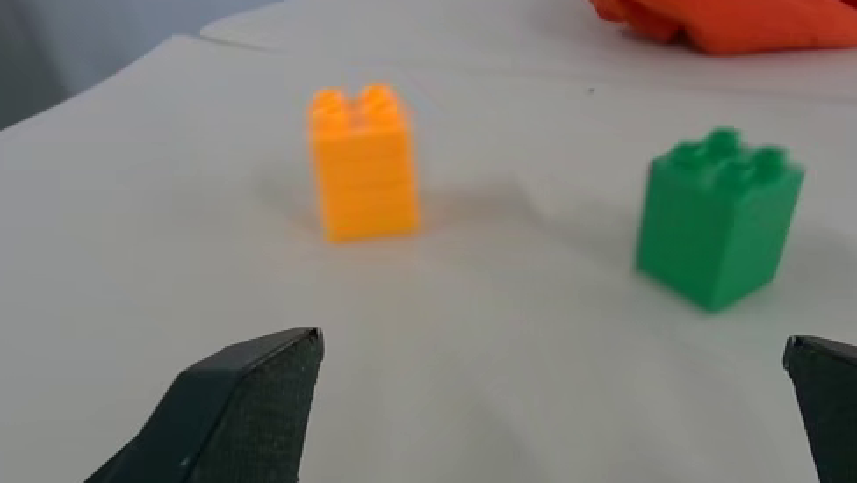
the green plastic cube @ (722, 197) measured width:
4 centimetres
